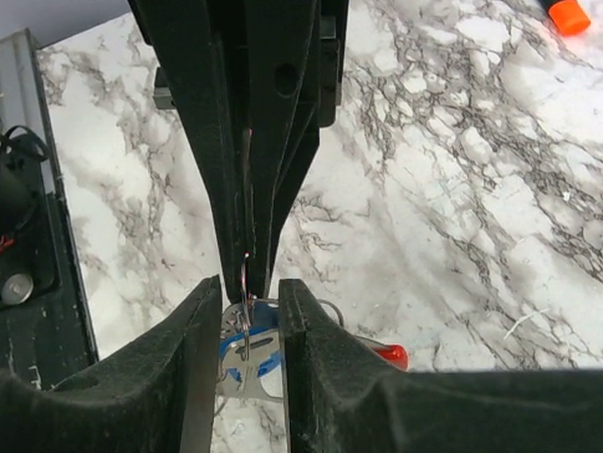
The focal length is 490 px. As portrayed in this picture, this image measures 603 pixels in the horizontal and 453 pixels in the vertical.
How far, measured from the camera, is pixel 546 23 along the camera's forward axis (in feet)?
1.636

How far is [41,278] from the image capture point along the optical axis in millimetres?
420

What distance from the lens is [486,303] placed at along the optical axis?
1.211ft

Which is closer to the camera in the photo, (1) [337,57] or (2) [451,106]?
(1) [337,57]

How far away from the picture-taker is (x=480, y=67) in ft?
1.578

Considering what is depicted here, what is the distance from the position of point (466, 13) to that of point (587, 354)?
0.358 meters

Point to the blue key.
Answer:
(257, 342)

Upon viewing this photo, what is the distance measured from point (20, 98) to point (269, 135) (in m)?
0.523

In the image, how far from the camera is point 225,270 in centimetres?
17.0

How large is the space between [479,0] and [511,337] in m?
0.364

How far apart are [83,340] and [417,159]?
0.323 meters

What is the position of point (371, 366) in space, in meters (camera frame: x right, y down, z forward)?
(0.011, 0.023, 0.081)

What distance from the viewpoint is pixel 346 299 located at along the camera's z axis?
384 mm

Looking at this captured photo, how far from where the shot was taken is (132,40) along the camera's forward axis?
0.573 meters

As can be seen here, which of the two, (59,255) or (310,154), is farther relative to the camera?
(59,255)

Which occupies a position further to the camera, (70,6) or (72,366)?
(70,6)

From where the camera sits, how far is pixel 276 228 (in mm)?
190

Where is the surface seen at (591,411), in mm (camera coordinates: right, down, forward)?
(19, 12, 34)
